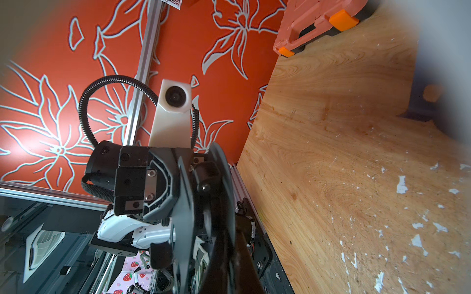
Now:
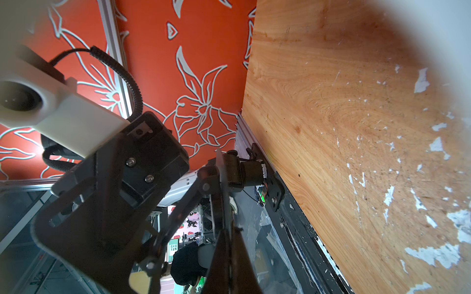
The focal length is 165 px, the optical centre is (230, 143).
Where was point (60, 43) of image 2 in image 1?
[94, 64]
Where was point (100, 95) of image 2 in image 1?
[109, 115]
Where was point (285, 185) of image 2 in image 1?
[274, 250]
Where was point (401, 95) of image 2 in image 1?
[387, 192]
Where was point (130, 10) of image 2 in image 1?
[165, 57]
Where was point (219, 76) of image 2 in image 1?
[224, 128]
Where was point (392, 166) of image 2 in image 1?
[381, 252]
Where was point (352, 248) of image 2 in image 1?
out of view
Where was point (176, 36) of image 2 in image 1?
[196, 87]
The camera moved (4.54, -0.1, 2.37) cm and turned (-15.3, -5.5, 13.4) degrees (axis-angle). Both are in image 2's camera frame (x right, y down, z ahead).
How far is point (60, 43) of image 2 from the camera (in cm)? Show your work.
In image 1: (94, 64)
Lens distortion: small, but non-square pixels can throw off triangulation
Estimated depth ≈ 47.8 cm
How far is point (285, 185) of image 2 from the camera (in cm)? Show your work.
In image 1: (274, 250)
Lens distortion: small, but non-square pixels can throw off triangulation
Estimated depth ≈ 36.4 cm
